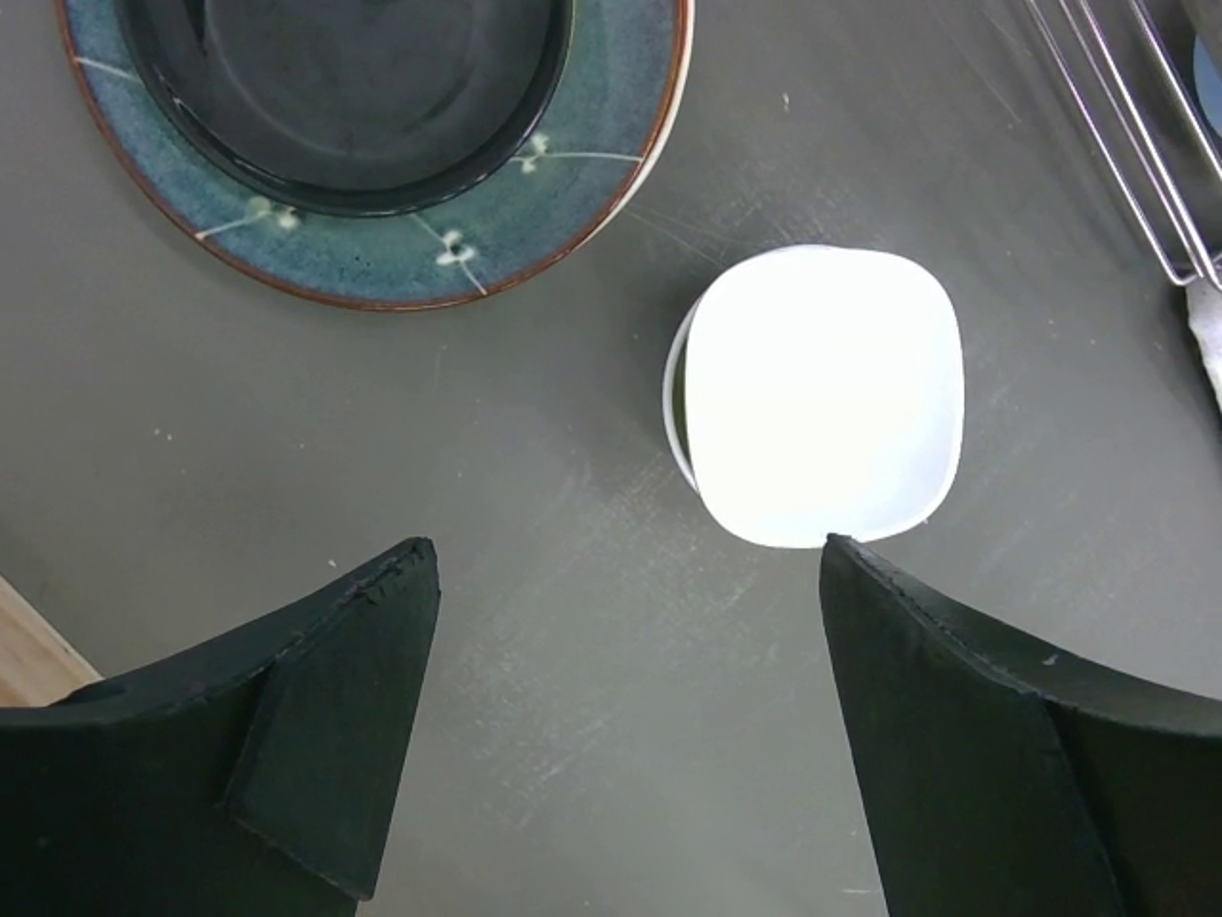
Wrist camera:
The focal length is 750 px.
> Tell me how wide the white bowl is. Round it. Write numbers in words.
eleven centimetres
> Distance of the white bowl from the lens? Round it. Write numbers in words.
twenty-six centimetres
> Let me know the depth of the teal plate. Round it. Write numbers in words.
twenty-eight centimetres
